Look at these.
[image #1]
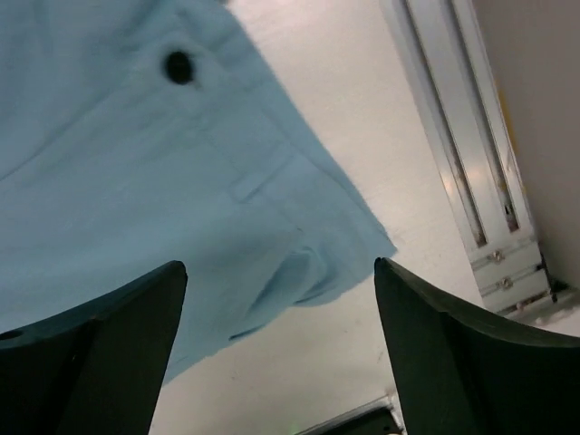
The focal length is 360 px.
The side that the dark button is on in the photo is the left.
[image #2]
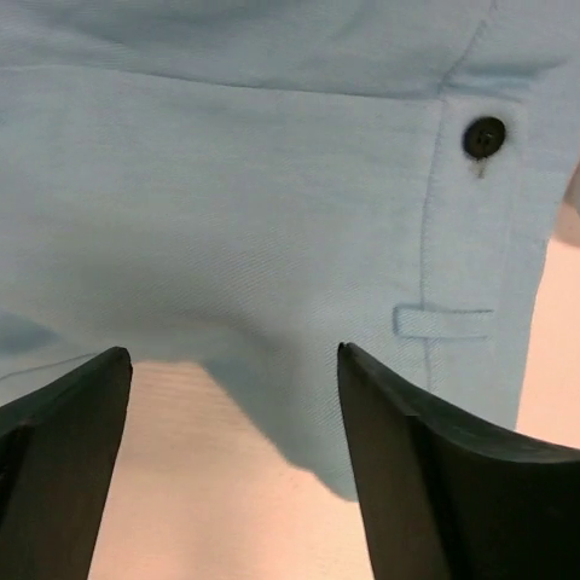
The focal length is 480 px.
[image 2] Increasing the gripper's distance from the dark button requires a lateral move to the left.
